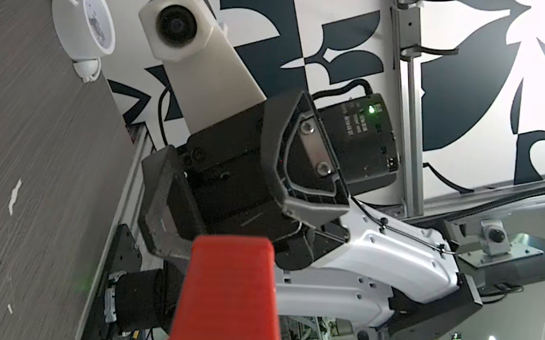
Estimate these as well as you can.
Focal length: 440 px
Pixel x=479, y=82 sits 74.3 centimetres from the camera.
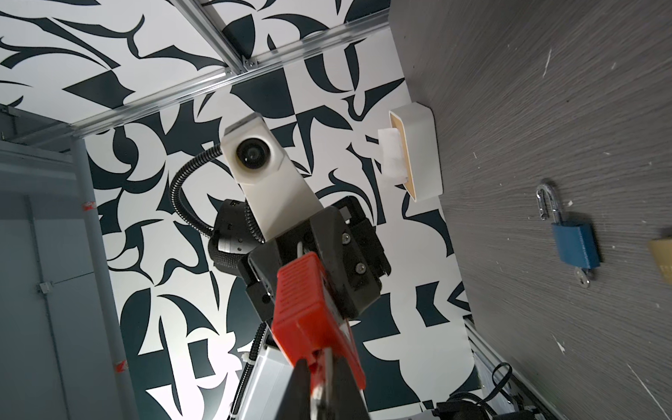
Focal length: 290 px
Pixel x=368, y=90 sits 76.6 centimetres from the camera.
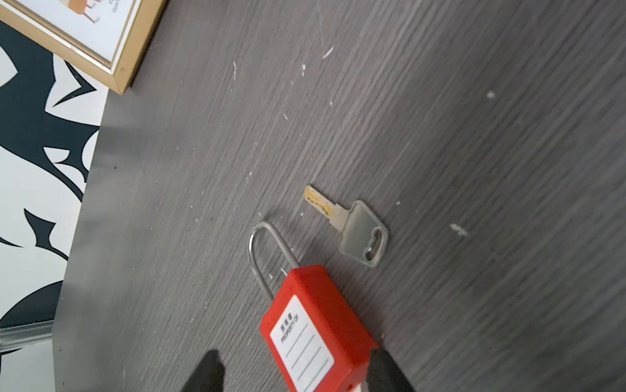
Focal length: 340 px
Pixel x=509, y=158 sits 10.9 centimetres from the camera.
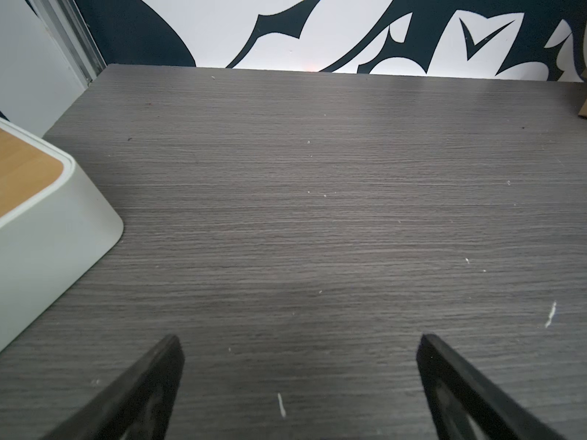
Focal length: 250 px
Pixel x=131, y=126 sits 27.2 centimetres from the camera.
